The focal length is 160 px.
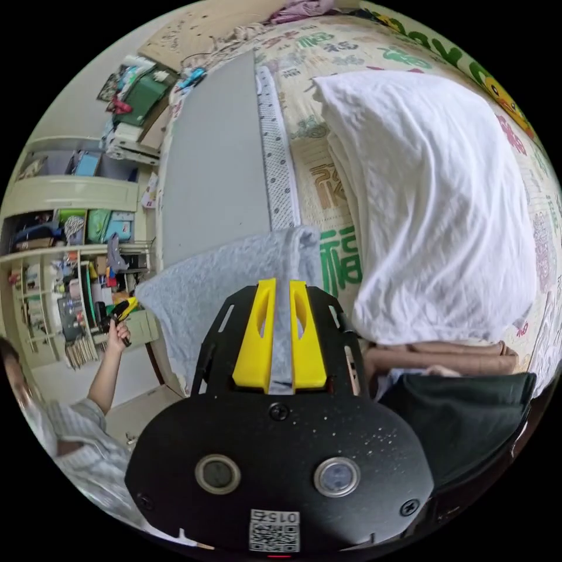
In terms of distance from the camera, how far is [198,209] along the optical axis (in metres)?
0.360

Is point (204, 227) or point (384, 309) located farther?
point (204, 227)

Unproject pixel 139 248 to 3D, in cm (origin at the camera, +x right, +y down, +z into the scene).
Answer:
(-162.8, -43.3, 142.2)

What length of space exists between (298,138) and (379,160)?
176 mm

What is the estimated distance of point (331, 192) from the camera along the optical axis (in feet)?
0.753

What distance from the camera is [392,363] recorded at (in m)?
0.166

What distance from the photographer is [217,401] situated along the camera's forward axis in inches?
1.82

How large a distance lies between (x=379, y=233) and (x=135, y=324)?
2.268 metres

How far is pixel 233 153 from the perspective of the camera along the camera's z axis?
29.2cm

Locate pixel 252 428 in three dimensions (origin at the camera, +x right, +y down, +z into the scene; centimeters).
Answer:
(-0.9, 4.4, 4.0)

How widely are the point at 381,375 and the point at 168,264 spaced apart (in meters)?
0.604

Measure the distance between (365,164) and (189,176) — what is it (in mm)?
458

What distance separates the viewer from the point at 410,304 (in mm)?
155

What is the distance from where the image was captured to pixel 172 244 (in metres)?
0.433

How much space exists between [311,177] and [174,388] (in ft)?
8.918

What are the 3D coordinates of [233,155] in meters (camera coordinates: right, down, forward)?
(-0.109, -0.295, 0.292)

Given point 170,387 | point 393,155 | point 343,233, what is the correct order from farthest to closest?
1. point 170,387
2. point 343,233
3. point 393,155

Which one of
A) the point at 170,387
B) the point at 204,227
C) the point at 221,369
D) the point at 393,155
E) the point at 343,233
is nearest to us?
the point at 221,369

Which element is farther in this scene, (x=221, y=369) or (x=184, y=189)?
(x=184, y=189)

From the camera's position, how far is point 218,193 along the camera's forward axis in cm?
32.4

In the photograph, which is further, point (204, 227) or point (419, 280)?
point (204, 227)

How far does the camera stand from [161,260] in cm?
48.6

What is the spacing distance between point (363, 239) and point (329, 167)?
0.138m
